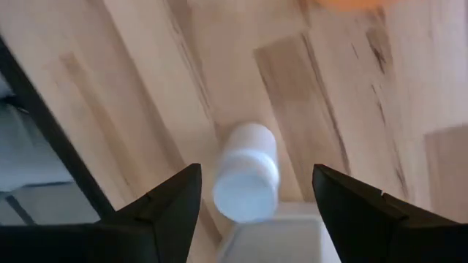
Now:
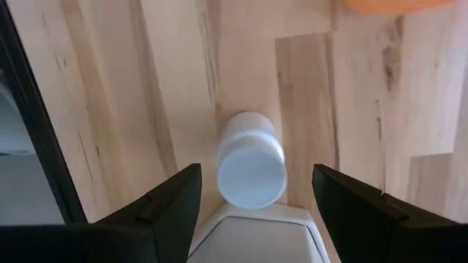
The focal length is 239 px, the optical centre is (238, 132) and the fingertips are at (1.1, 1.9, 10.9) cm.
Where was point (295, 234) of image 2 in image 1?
[308, 230]
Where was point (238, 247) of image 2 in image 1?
[254, 251]
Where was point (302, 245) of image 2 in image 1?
[314, 241]
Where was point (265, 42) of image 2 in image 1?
[245, 55]
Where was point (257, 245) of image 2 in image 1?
[271, 247]
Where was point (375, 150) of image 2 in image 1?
[382, 136]
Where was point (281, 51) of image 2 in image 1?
[262, 59]
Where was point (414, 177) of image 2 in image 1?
[431, 155]
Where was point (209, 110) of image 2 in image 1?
[209, 129]
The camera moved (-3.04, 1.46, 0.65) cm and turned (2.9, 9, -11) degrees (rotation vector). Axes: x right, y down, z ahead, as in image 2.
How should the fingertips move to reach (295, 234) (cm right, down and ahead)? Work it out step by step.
Same point in image 1: (308, 230)
Lens distortion: small
Without the rotation = (308, 230) rotated by (-2.9, -9, 11) degrees = (249, 250)
Parallax in x = 249 - 295 = -46 px
Pixels from centre = 249 - 238 = 11 px
Depth = (focal length * move right - pixels from centre * move ahead) / parallax = (239 * (-3.04) - 11 * 0.65) / (-46) = (-726.56 - 7.15) / (-46) = -733.71 / (-46) = 16.0 cm
Right of the camera = (x - centre x) * depth / focal length = (295 - 238) * 16.0 / 239 = 3.8 cm
Down from the camera = (y - centre y) * depth / focal length = (234 - 132) * 16.0 / 239 = 6.8 cm
Offset = (right, down, depth) - fingertips = (3.8, 6.8, 16.0) - (1.1, 1.9, 10.9) = (2.7, 4.9, 5.1) cm
If I closed now, would that point be between the fingertips? no
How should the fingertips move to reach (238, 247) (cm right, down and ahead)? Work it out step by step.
Same point in image 1: (254, 251)
Lens distortion: small
Without the rotation = (254, 251) rotated by (-2.9, -9, 11) degrees = (191, 265)
Parallax in x = 191 - 238 = -47 px
Pixels from centre = 191 - 238 = -47 px
Depth = (focal length * move right - pixels from centre * move ahead) / parallax = (239 * (-3.04) - (-47) * 0.65) / (-47) = (-726.56 - (-30.55)) / (-47) = -696.01 / (-47) = 14.8 cm
Right of the camera = (x - centre x) * depth / focal length = (238 - 238) * 14.8 / 239 = 0.0 cm
Down from the camera = (y - centre y) * depth / focal length = (247 - 132) * 14.8 / 239 = 7.1 cm
Offset = (right, down, depth) - fingertips = (0.0, 7.1, 14.8) - (1.1, 1.9, 10.9) = (-1.1, 5.2, 3.9) cm
If I closed now, would that point be between the fingertips? no
